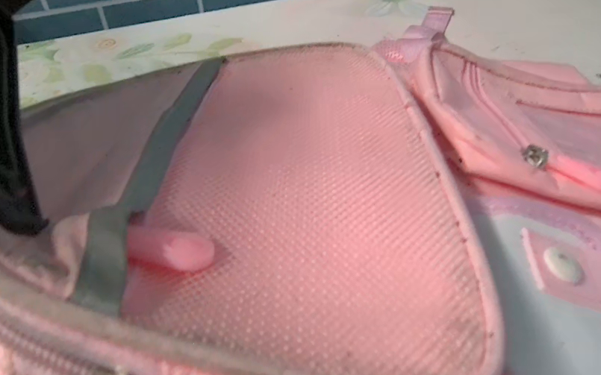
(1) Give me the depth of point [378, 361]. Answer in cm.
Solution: 11.6 centimeters
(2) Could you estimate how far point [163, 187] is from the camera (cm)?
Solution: 15.8 centimeters
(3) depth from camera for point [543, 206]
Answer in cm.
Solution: 20.5 centimeters
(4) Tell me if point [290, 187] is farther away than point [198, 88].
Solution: No
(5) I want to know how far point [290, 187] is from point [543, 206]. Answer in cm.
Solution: 10.7 centimeters
